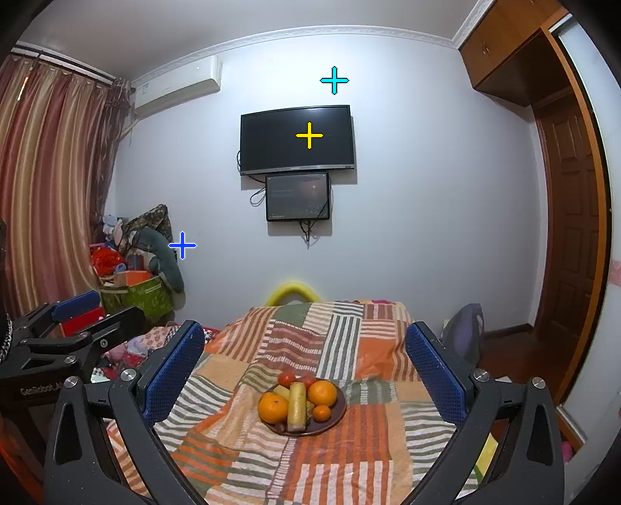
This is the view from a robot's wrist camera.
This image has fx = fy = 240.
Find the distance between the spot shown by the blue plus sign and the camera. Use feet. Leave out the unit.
5.4
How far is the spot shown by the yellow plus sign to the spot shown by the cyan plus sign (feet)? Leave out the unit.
1.7
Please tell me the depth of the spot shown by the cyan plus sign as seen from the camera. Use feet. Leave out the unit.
4.4
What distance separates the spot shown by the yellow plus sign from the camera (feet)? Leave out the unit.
4.5
